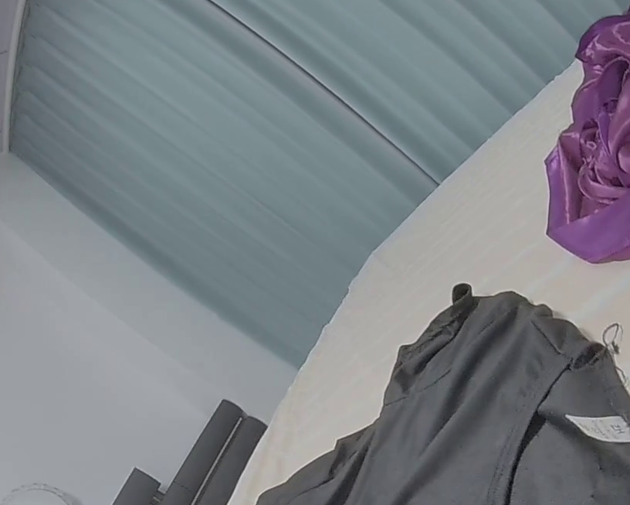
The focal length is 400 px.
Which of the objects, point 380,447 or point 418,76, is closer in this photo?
point 380,447

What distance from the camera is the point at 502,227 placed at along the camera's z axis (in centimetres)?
50.4

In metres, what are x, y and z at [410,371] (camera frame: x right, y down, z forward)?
(0.097, 0.122, 0.394)

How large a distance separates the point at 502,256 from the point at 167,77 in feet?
6.633

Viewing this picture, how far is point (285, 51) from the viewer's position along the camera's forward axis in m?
1.712

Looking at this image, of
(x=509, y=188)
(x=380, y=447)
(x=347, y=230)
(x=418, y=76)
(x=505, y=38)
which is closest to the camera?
(x=380, y=447)

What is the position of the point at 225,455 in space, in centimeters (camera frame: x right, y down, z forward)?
(-57.0, 112.8, 215.2)

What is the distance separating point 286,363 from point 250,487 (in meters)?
2.021

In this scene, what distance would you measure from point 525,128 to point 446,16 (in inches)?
30.91

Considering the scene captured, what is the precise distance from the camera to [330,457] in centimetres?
43.1

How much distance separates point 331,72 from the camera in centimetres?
167.4

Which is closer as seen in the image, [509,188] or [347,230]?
[509,188]

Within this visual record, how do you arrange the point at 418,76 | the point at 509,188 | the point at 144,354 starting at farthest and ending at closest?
1. the point at 144,354
2. the point at 418,76
3. the point at 509,188

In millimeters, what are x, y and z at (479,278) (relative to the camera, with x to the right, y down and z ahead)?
(193, 25, 452)

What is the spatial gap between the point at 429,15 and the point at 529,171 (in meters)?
1.116

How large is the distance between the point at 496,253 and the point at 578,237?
0.185 m

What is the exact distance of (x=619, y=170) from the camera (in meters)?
0.229

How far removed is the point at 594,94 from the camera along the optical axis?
313 millimetres

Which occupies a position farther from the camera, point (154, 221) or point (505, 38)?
point (154, 221)

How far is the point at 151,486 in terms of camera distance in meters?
1.920

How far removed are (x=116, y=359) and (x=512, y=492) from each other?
2.590m

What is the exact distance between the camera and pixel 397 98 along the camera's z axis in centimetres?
160.8

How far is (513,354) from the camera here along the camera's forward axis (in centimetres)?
25.1
